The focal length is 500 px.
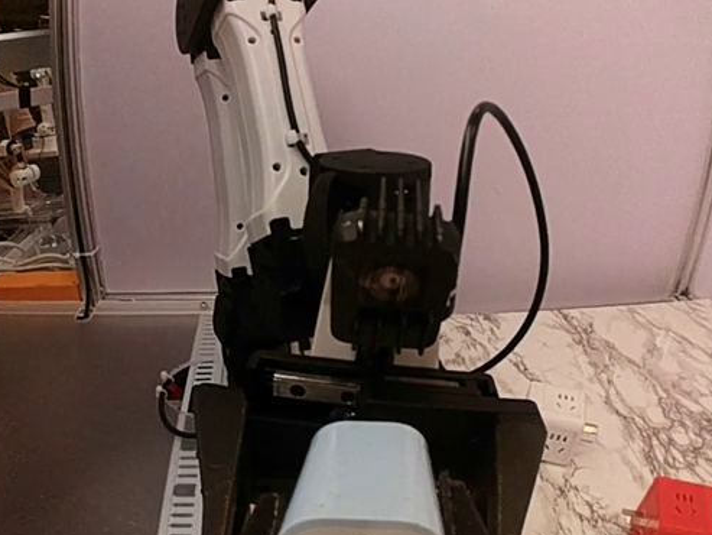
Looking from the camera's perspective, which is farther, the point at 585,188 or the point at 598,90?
the point at 585,188

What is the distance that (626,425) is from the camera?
1.553 ft

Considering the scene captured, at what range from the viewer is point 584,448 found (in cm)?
44.4

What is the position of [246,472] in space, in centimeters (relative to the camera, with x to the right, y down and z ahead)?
(-3.9, 7.4, 16.8)

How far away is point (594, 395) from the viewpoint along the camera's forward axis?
1.720ft

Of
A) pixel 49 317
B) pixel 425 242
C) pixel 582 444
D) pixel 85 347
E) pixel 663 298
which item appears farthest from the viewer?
pixel 663 298

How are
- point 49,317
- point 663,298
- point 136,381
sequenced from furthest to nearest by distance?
point 663,298, point 49,317, point 136,381

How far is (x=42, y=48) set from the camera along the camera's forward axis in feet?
1.968

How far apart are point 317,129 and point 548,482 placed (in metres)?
0.362

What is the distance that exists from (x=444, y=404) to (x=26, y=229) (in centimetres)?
99.3

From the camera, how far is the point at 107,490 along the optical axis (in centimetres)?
36.6

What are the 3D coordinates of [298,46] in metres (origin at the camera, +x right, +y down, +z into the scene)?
(-0.040, -0.155, 0.328)

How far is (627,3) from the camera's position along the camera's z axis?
615 mm

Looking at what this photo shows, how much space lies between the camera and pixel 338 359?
7.84 inches

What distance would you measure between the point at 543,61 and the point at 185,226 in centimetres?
55.6

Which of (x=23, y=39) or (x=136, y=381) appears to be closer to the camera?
(x=136, y=381)

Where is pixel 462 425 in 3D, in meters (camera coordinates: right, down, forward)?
(0.040, 0.059, 0.177)

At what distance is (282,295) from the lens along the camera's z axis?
0.296 metres

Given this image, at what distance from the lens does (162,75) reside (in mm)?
569

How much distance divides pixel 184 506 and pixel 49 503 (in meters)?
0.123

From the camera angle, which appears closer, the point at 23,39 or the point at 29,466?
the point at 29,466

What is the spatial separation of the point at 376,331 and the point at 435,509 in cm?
9.0

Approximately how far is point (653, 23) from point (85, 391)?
94.3cm
